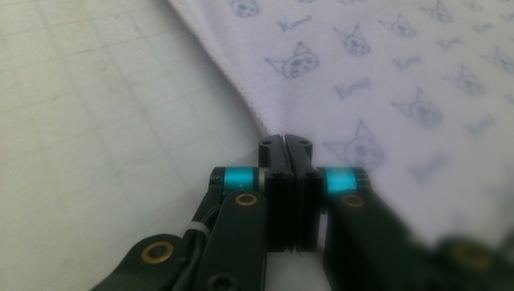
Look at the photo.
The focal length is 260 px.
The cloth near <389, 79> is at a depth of 16.7 centimeters.
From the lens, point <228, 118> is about 12.7 centimeters away.
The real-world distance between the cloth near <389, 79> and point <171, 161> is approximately 14.3 centimeters.
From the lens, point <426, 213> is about 10.5 centimeters away.
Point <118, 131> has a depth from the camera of 11.2 centimeters.
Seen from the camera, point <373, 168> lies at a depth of 11.6 centimeters.
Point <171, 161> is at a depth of 10.9 centimeters.
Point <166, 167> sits 10.8 centimeters from the camera.
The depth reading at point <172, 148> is 11.3 centimeters.
